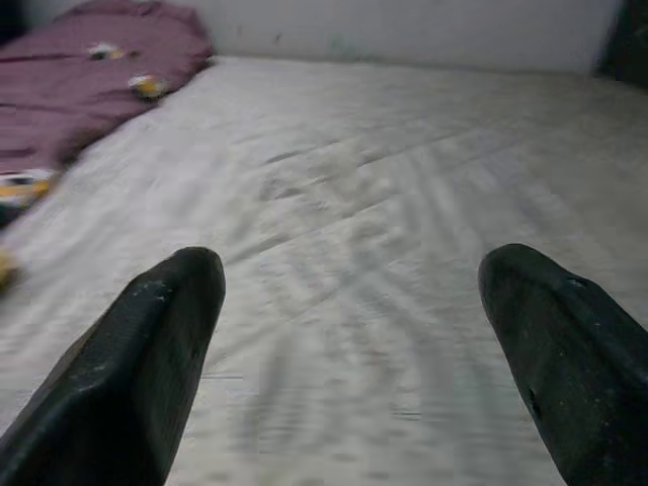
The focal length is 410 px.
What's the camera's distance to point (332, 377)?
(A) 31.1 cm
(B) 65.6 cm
(A)
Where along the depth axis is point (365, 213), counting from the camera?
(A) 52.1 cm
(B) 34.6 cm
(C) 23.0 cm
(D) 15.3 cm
(A)
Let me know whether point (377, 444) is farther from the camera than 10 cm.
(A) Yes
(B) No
(A)
